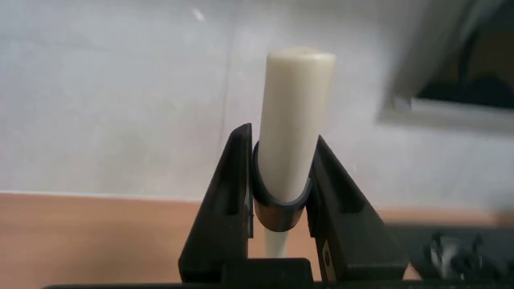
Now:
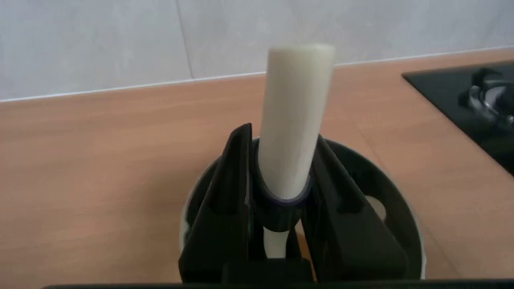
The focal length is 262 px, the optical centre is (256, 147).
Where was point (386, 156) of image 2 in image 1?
out of view
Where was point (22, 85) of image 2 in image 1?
[67, 180]
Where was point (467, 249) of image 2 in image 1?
out of view
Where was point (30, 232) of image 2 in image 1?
out of view
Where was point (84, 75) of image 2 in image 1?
[120, 179]
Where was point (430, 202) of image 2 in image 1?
out of view
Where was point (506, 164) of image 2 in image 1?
out of view
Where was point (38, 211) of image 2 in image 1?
out of view
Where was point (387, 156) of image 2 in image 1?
out of view
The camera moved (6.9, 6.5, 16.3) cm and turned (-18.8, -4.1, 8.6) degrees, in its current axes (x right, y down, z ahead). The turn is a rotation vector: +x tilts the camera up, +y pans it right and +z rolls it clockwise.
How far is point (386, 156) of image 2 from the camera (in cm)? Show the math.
Match in image 1: out of view, so can't triangulate
Depth by eye ≈ 48.4 cm
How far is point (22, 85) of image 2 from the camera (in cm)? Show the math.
Match in image 1: (67, 180)
Lens distortion: small
With the camera's turn undone = (67, 180) rotated by (18.8, 4.1, -8.6) degrees = (95, 119)
Shift in x = 95 − 22 = 73 px
Pixels from centre = 95 − 256 = -161 px
Depth = (focal length × move right − pixels from centre × move ahead) / shift = (262 × 6.9 − (-161) × 16.3) / 73 = (1807.8 − (-2624.3)) / 73 = 4432.1 / 73 = 60.7 cm
